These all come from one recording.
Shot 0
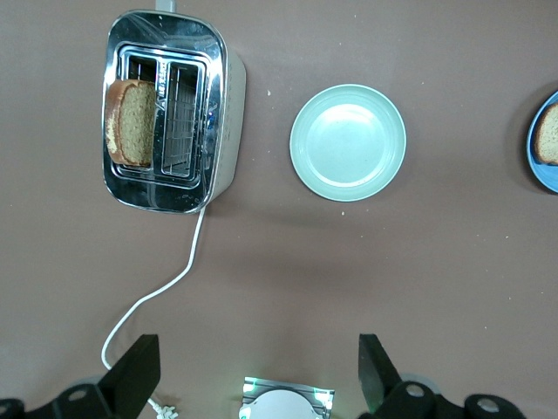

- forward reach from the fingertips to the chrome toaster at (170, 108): 28.5 centimetres
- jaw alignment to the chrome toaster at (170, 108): left by 13.4 centimetres / up by 17.2 centimetres
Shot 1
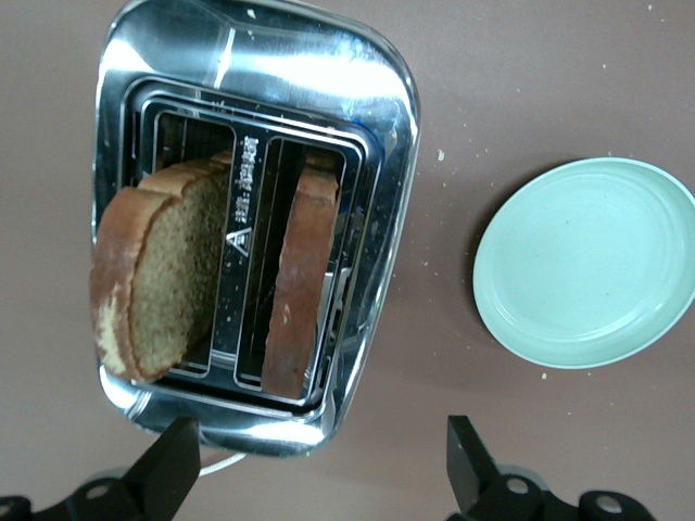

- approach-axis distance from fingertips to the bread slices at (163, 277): 3.3 centimetres
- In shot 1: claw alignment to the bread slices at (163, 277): left by 7.6 centimetres / up by 5.4 centimetres
